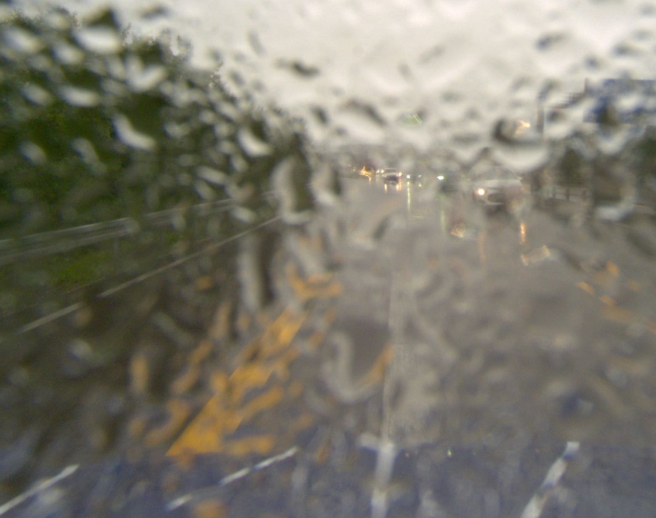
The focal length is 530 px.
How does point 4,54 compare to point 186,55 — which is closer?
point 4,54

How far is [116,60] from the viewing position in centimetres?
1542

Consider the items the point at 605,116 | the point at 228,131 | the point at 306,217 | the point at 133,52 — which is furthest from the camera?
the point at 605,116

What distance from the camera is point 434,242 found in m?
11.3

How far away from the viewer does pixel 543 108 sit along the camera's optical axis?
47.2 meters

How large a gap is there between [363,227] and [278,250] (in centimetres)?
412

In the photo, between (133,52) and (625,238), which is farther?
(133,52)

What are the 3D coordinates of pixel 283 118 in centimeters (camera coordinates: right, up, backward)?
(-442, 1502, -5598)

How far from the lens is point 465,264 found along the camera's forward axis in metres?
8.82

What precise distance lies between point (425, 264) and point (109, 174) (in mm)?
11745

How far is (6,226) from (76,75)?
4.94 m

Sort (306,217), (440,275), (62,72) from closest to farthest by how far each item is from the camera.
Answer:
(440,275) < (62,72) < (306,217)

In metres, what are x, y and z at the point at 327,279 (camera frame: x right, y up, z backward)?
(0.05, -0.28, -8.40)

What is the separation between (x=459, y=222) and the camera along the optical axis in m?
15.0

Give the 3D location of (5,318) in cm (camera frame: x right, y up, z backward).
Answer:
(-378, -65, -713)

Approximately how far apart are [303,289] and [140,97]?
1272 cm

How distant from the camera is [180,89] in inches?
955

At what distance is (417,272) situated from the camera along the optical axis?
27.8 feet

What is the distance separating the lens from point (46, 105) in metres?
15.2

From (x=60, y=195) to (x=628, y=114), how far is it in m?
48.9

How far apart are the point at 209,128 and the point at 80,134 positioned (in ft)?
31.8

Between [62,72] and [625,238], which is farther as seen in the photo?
[62,72]

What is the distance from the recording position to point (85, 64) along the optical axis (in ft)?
51.9
